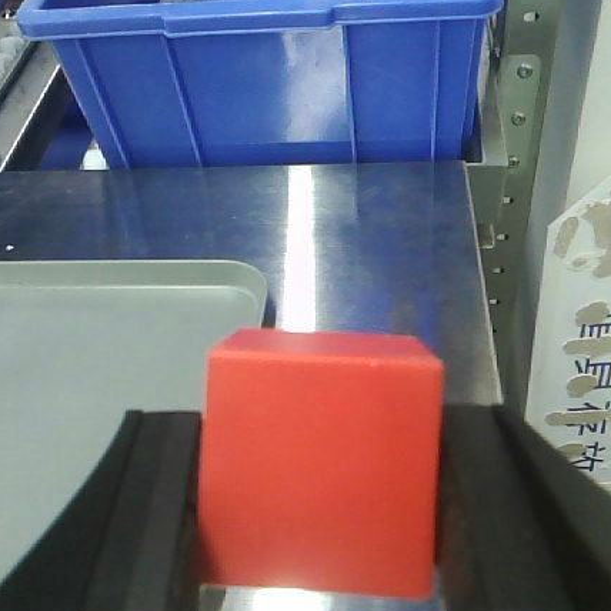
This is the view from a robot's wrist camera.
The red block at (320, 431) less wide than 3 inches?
yes
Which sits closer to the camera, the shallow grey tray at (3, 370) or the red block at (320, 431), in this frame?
the red block
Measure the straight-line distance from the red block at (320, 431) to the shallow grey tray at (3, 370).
15.1 inches
